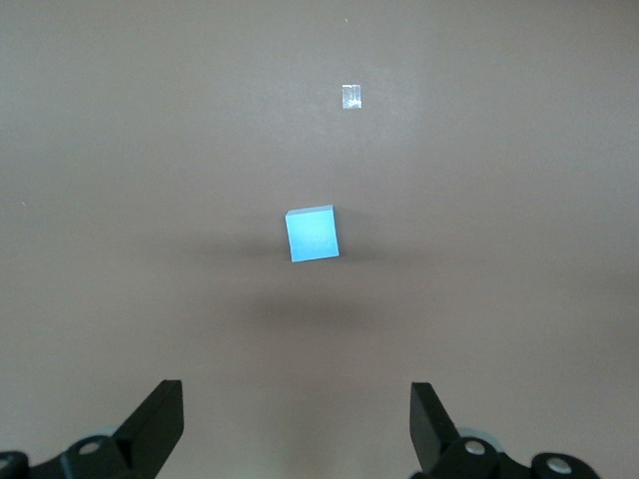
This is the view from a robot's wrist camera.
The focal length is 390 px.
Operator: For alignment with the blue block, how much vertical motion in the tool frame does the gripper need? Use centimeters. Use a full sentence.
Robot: In the end effector's frame, the blue block's up/down displacement from the approach line is 4.6 cm up.
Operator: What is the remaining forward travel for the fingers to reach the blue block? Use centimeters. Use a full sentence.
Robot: The remaining forward travel before the fingers are even with the blue block is 32.8 cm.
